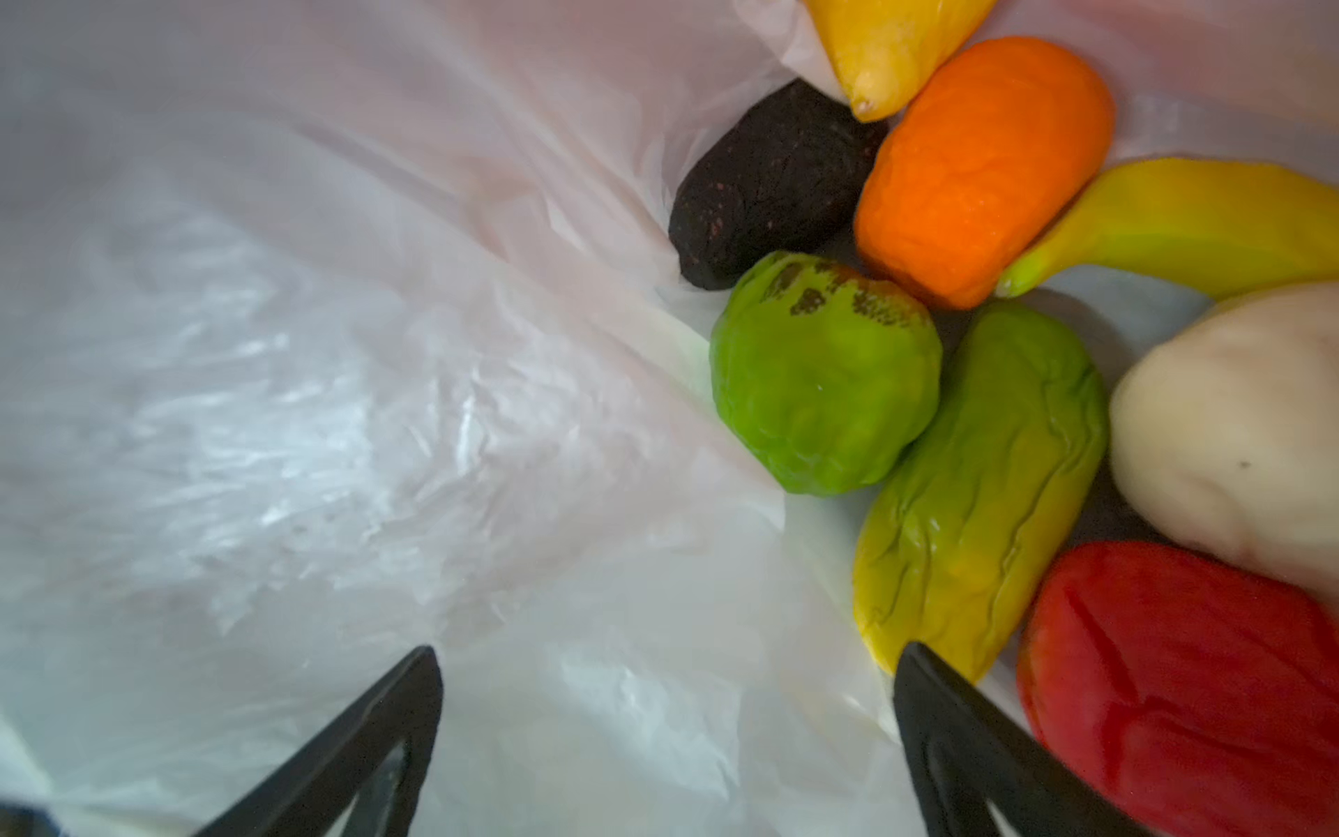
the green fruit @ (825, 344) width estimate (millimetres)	74
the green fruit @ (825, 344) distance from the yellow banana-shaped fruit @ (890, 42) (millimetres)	88
